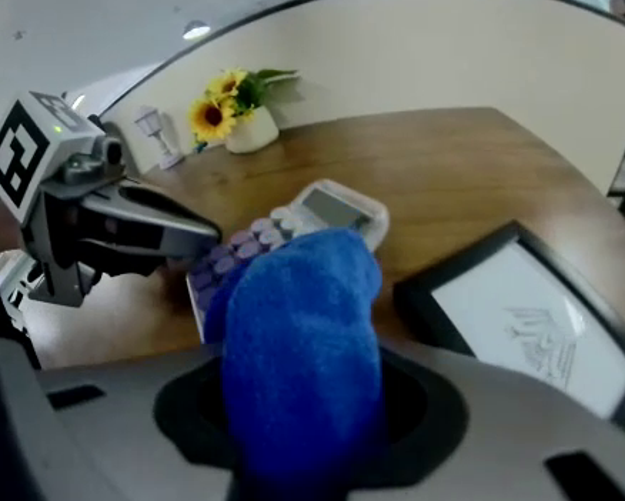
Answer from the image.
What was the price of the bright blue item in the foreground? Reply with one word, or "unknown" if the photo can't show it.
Unknown
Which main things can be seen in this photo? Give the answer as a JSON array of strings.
["blue fabric item", "calculator", "sunflowers in a white pot", "small white lamp-shaped ornament", "black picture frame", "wooden table", "robot gripper", "black-and-white marker"]
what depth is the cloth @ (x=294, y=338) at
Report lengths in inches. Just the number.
2.8
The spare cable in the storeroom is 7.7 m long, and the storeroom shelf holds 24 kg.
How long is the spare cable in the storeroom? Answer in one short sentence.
The spare cable is 7.7 m long.
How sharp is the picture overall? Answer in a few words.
Soft and slightly blurry
